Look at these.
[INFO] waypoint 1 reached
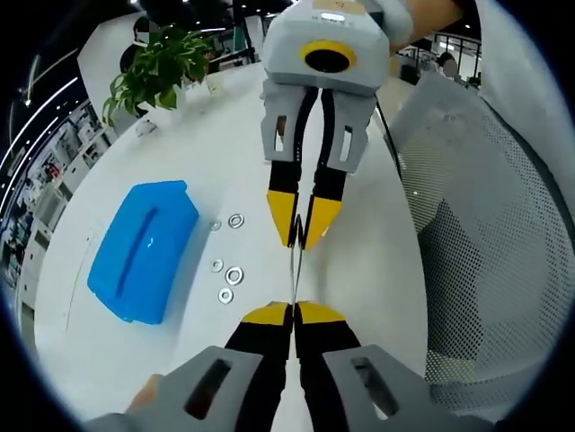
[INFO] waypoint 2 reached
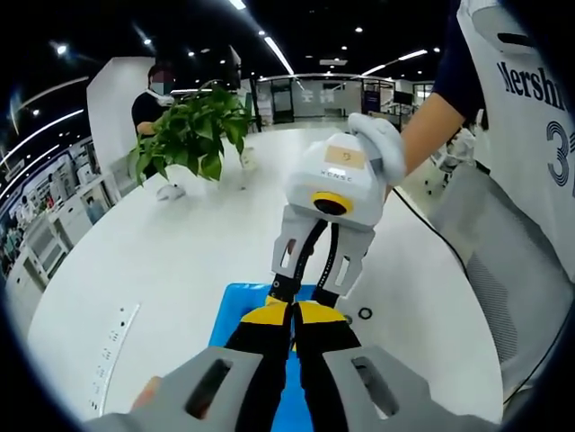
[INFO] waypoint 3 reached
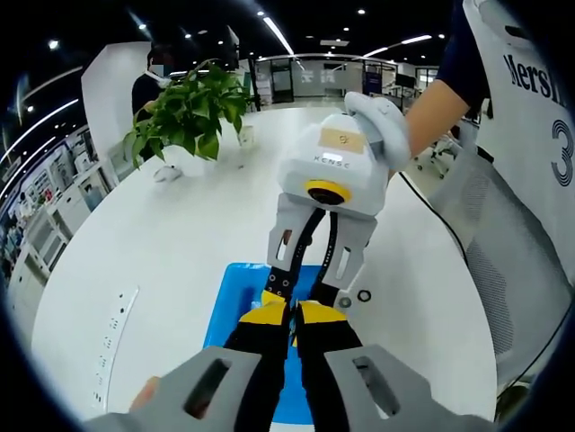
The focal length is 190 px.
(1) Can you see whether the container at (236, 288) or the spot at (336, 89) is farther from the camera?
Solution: the spot at (336, 89)
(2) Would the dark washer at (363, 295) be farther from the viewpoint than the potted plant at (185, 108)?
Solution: no
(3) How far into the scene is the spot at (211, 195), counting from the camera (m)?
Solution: about 0.440 m
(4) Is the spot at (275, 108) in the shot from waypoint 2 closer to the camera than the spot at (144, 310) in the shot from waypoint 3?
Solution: no
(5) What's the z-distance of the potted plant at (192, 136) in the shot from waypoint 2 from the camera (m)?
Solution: about 0.392 m
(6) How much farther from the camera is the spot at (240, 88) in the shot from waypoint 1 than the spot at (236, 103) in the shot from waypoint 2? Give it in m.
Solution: 0.131 m
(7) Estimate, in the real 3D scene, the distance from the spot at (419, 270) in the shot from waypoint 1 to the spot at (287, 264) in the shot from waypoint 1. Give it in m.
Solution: about 0.136 m
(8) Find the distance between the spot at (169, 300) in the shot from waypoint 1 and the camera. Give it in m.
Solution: about 0.162 m
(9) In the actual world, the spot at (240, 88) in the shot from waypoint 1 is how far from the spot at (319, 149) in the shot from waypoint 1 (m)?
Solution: about 0.577 m
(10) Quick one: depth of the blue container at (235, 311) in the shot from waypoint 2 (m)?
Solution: about 0.205 m
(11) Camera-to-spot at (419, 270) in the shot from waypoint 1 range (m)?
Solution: about 0.155 m
